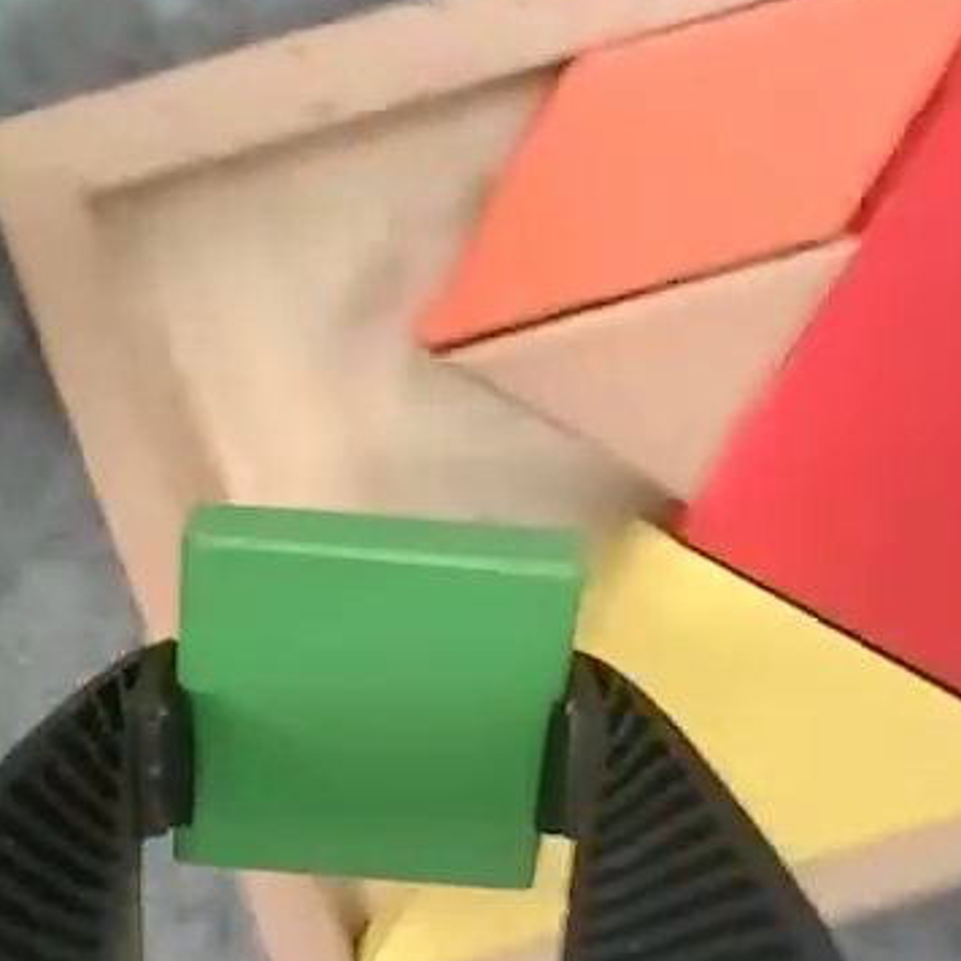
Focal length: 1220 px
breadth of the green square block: 0.036 metres.
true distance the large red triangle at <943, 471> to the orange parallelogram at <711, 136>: 0.049 metres.
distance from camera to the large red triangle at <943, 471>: 0.145 metres.
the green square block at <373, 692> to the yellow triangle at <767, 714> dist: 0.062 metres.
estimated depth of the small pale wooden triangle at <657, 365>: 0.139 metres.
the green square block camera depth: 0.118 metres.
